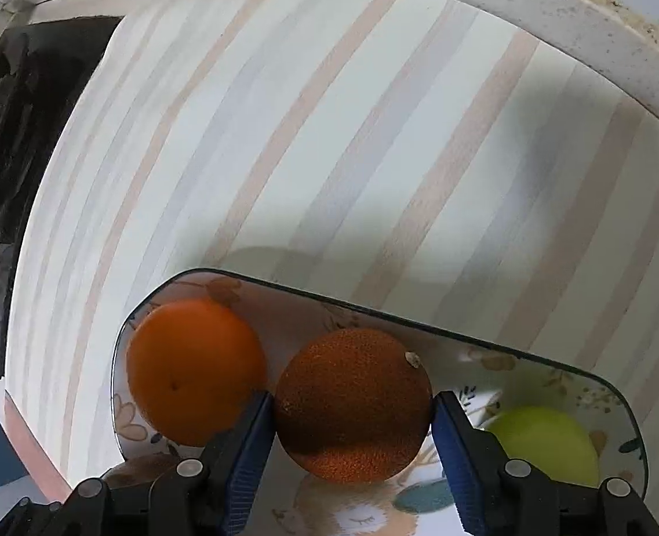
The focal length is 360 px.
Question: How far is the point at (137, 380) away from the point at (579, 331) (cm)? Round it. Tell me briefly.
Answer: I'd say 18 centimeters.

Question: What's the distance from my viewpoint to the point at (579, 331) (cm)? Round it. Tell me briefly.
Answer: Roughly 12 centimeters.

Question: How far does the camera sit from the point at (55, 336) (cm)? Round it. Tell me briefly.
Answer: 22 centimeters or so.

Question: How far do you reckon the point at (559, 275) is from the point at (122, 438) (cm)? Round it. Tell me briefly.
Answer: I get 23 centimeters.

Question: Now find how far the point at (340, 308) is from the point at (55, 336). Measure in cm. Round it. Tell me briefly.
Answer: roughly 24 centimeters

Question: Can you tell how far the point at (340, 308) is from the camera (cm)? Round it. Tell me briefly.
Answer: That's 14 centimeters.

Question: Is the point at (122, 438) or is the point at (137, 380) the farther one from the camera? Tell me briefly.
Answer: I think the point at (122, 438).

